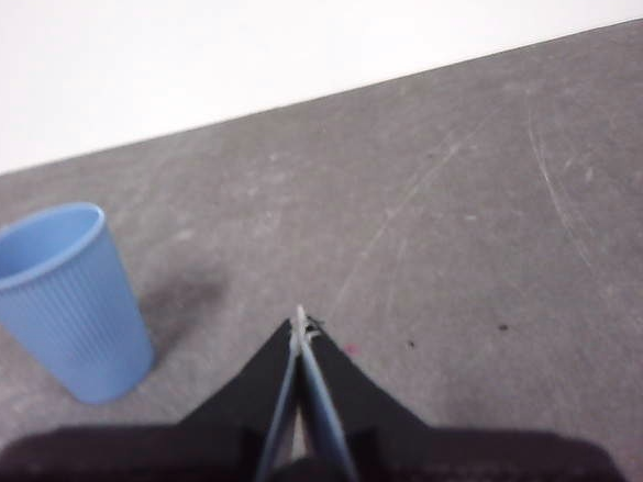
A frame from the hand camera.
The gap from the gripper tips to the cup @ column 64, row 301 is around 19 cm.
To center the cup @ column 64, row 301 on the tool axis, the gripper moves 13 cm left and 6 cm down.
